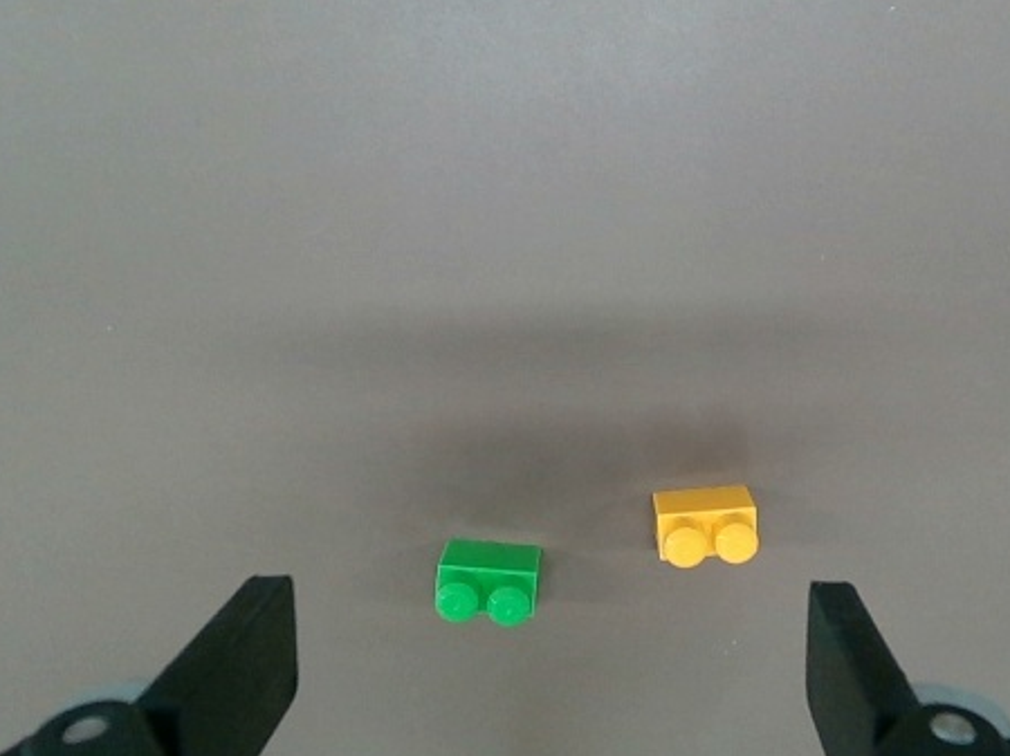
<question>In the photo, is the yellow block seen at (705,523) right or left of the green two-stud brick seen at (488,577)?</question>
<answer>right</answer>
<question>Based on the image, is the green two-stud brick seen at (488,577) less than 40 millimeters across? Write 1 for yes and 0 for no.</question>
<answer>0</answer>
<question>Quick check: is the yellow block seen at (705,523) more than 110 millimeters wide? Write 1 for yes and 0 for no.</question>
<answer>0</answer>
